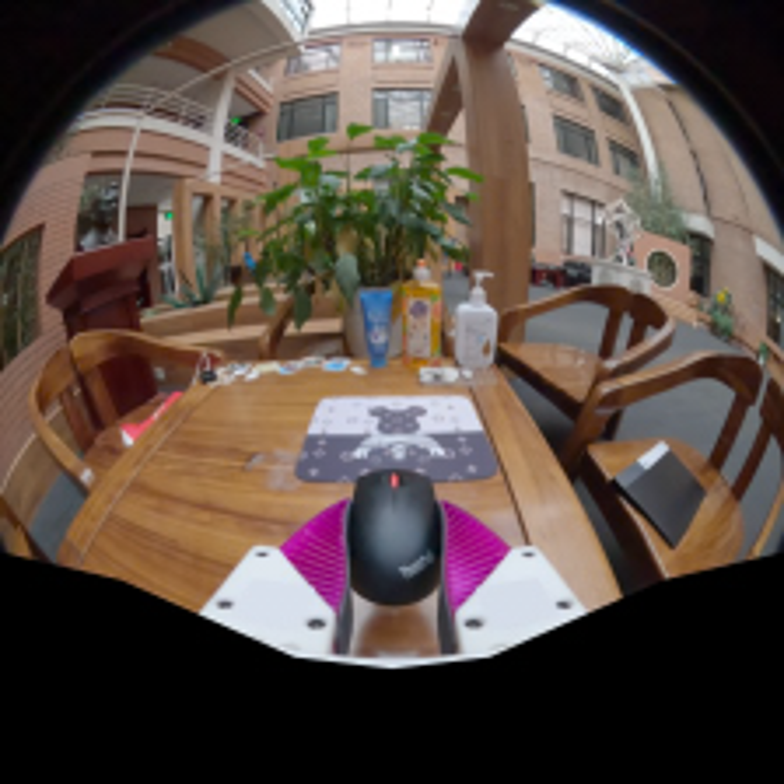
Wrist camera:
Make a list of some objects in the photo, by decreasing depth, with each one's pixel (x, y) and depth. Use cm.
white sculpture: [621, 215], 378.3 cm
wooden chair: [323, 334], 165.9 cm
wooden chair: [561, 376], 98.7 cm
blue tube: [376, 306], 60.5 cm
white pump bottle: [474, 320], 59.6 cm
gray mouse pad: [442, 439], 41.9 cm

